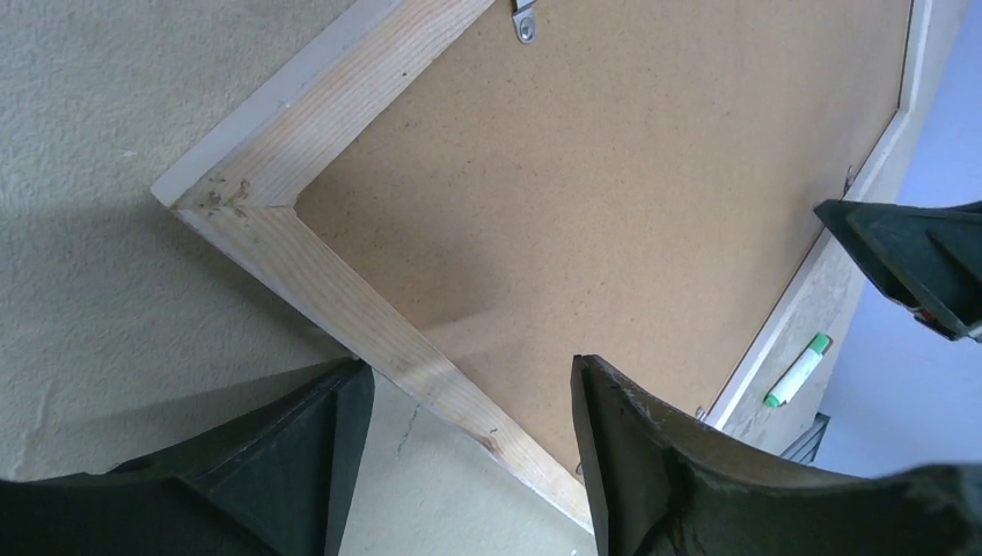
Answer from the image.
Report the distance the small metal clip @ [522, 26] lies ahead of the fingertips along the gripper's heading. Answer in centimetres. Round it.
7 centimetres
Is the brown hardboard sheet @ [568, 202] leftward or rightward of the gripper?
right
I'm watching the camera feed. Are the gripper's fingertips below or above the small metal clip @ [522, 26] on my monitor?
below
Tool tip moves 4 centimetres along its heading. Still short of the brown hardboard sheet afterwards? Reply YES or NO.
YES
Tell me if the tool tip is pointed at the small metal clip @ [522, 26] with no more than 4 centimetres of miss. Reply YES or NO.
NO
